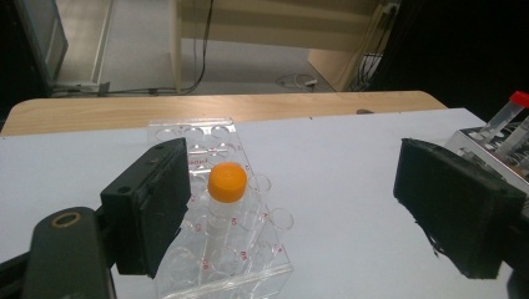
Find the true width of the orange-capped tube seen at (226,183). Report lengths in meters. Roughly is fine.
About 0.02 m.

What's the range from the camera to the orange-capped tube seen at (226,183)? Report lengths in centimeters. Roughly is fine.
That's 14 cm.

